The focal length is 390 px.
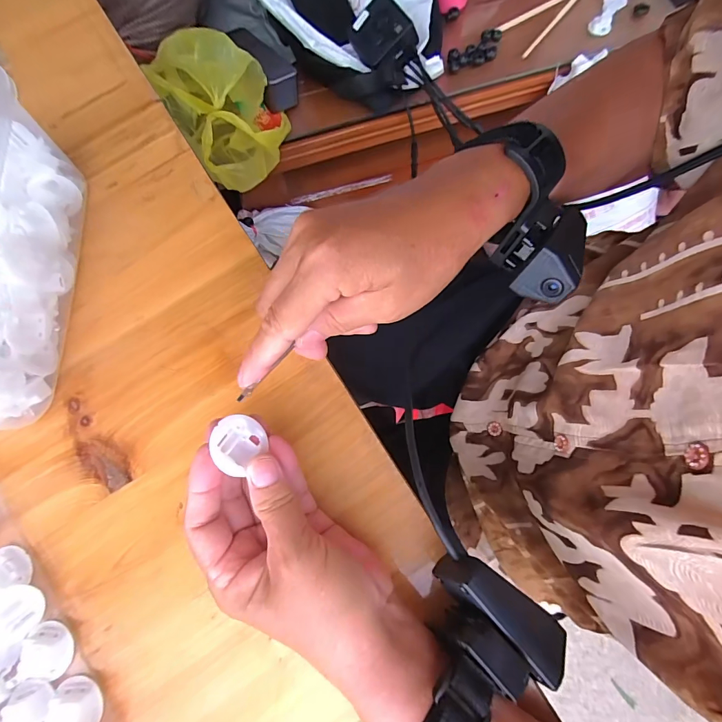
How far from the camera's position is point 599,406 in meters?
0.251

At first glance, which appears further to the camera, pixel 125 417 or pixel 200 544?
pixel 125 417

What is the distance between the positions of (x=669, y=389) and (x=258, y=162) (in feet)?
1.749

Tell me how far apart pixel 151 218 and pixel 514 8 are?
2.238 feet

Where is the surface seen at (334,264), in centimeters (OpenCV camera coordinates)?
(-1.2, -4.3, 17.2)

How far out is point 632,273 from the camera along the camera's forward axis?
245 millimetres

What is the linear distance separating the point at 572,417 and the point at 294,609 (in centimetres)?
20.3

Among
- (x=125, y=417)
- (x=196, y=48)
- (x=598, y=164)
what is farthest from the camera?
(x=196, y=48)

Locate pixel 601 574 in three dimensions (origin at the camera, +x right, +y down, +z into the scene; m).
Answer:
(0.142, 0.126, 0.230)

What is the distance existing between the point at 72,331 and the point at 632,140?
1.344ft

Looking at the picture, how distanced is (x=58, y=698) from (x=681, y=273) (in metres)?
0.427

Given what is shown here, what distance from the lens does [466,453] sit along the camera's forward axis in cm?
34.3

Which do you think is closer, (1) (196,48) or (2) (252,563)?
(2) (252,563)

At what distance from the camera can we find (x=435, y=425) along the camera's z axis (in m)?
0.514

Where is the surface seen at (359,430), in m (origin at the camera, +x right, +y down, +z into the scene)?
(-0.001, 0.047, 0.266)

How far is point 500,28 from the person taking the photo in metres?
0.610

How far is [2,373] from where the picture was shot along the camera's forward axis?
0.244 metres

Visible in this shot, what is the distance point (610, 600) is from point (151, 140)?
0.470m

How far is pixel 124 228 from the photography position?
314 millimetres

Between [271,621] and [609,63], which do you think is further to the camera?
[609,63]

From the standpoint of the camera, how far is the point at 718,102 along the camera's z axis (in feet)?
0.651

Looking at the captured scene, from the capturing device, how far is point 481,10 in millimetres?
632

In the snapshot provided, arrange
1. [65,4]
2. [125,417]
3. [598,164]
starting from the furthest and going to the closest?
[65,4] > [125,417] > [598,164]
